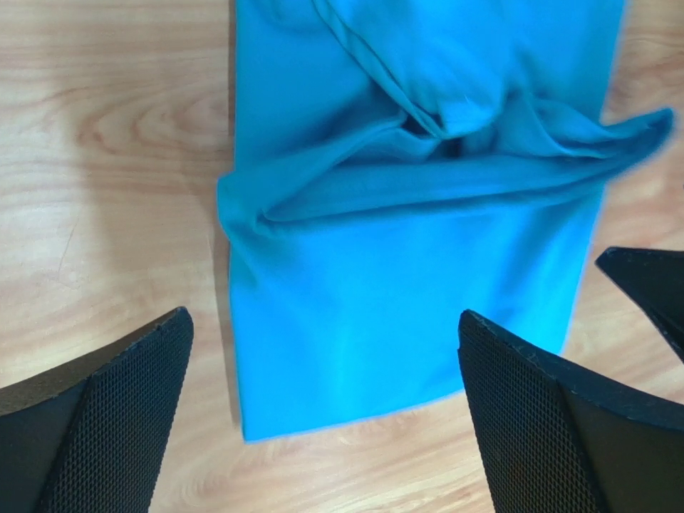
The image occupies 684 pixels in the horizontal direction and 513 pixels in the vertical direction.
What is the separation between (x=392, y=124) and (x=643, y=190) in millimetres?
232

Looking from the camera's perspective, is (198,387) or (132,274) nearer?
(132,274)

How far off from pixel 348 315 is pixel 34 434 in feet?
0.655

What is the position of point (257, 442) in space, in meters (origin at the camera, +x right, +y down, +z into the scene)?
(-0.051, 0.111, 0.272)

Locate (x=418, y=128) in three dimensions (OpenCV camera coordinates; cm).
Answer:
(3.4, -5.8, 21.1)

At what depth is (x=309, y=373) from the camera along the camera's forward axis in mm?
261

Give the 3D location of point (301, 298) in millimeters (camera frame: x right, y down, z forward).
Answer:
(-21, 22, 239)

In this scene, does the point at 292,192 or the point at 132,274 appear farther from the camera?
the point at 132,274

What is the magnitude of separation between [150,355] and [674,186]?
0.378 m

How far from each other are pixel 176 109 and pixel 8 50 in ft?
0.199

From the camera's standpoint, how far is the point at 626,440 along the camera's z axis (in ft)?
0.218

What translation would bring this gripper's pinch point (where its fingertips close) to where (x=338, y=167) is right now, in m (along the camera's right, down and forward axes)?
(0.004, -0.059, 0.051)

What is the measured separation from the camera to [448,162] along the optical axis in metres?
0.221

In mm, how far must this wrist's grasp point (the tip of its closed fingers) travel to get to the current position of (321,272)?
92

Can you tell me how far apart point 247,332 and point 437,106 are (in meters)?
0.141

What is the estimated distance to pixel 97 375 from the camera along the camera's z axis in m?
0.088

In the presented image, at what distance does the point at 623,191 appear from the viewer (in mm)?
323

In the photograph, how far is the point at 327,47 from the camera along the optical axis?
0.207 meters

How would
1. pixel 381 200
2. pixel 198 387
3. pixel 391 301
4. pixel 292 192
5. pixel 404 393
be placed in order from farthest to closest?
pixel 404 393, pixel 391 301, pixel 198 387, pixel 381 200, pixel 292 192

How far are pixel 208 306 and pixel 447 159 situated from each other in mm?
137

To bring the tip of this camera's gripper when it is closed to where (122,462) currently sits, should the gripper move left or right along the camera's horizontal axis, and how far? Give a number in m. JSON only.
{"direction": "left", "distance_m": 0.041}

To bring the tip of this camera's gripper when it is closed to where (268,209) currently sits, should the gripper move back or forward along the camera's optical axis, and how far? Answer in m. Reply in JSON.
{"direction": "forward", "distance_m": 0.039}

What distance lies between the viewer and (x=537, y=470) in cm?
9.4

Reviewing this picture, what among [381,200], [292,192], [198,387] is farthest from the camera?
[198,387]

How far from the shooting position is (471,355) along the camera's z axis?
0.440 feet

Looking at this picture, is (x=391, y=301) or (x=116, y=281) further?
(x=391, y=301)

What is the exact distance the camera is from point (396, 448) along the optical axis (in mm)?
324
